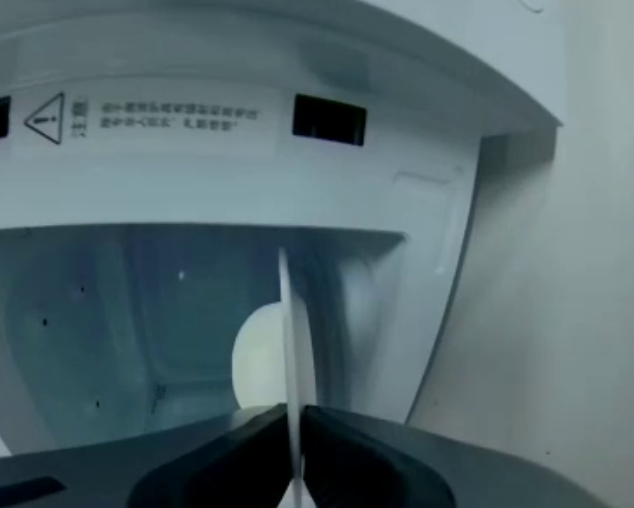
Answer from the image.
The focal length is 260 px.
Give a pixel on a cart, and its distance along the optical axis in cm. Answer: can't see any cart
Has the spot at (x=461, y=299) got more than 7 cm of space between it and the camera? Answer: yes
Tell me how far into the scene the warning label at (x=165, y=117) sits, measured from the camera. I need it in cm. Answer: about 5.9 cm
depth from camera for the spot at (x=397, y=337)
I need it in cm. Answer: about 12.0 cm
